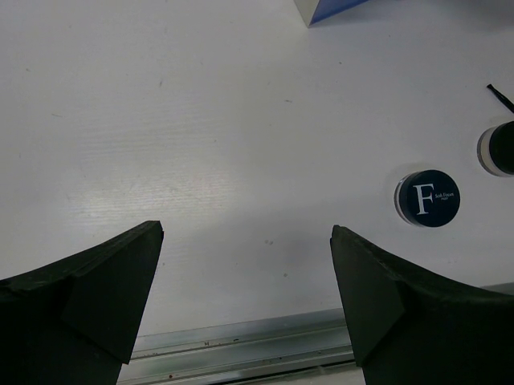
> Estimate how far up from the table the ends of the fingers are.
19.8 cm.
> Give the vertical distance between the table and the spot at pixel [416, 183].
2.5 cm.
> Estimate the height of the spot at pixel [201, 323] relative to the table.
0.0 cm.
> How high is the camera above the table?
34.7 cm.
